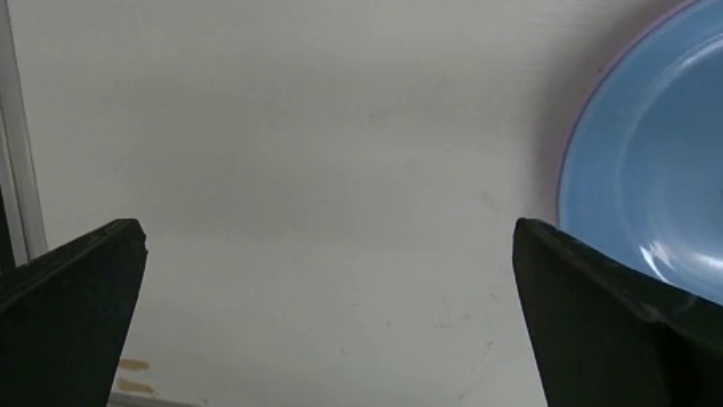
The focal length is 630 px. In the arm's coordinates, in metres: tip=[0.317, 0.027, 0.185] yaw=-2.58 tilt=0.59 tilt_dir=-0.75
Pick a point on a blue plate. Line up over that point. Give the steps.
Blue plate: pixel (706, 177)
Where the gripper would land: (395, 87)
Offset right in the image ≈ 0.146 m
Offset up in the image ≈ -0.036 m
Image right, in the arm's axes = (cos(yaw), sin(yaw)) = (cos(-2.58), sin(-2.58)) = (-0.846, -0.533)
Image up, in the arm's axes = (-sin(yaw), cos(yaw)) = (0.533, -0.846)
Move = offset right × image right + offset up × image up = 0.146 × (-0.846, -0.533) + (-0.036) × (0.533, -0.846) = (-0.143, -0.047) m
New position = tip + move = (0.317, 0.027) + (-0.143, -0.047) = (0.174, -0.020) m
Distance to move = √((-0.143)² + (-0.047)²) = 0.151 m
Lined up before the move (within 0.02 m)? 0.151 ≥ 0.02, so no
